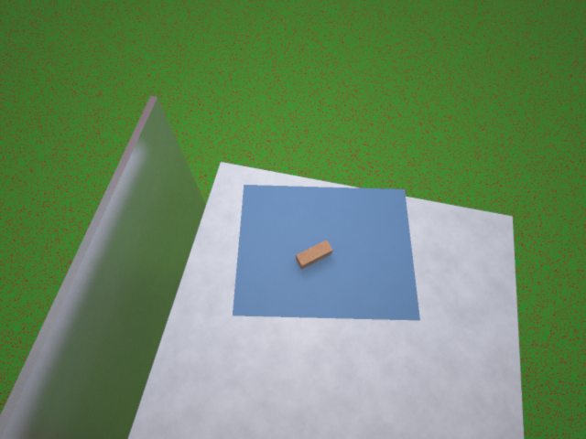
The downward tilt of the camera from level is 66 deg.
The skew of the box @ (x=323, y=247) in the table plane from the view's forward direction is 59 deg.
